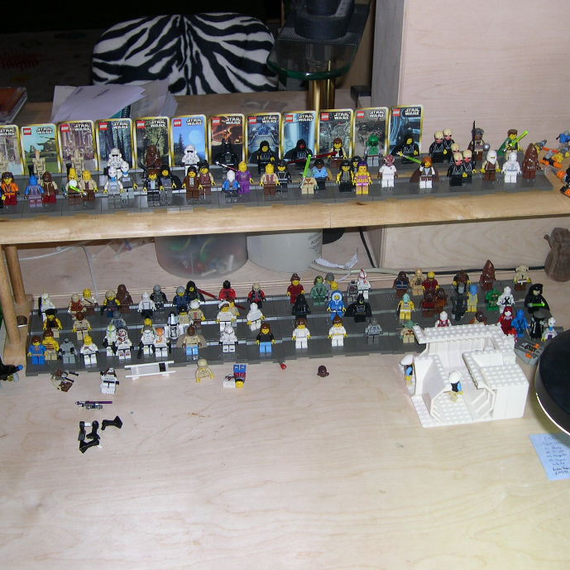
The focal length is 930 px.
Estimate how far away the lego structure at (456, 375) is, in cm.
117.2
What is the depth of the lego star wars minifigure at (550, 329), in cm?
124.8
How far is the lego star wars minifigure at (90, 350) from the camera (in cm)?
120.3
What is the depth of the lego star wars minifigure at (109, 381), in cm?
117.8
